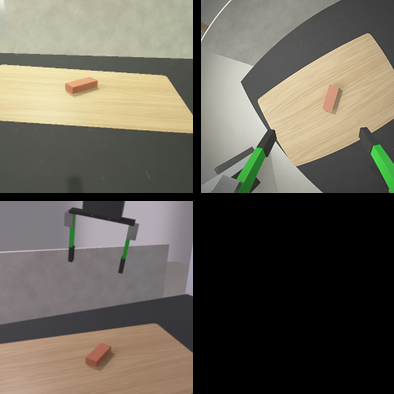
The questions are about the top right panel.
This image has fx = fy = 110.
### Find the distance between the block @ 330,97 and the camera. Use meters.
0.353 meters, roughly.

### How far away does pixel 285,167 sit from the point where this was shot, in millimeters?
I'd say 1437 millimeters.

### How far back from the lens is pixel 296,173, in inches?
Around 54.3 inches.

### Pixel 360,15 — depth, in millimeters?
About 322 millimeters.

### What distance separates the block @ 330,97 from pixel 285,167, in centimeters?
Close to 154.3 centimeters.

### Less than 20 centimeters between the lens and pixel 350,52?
No

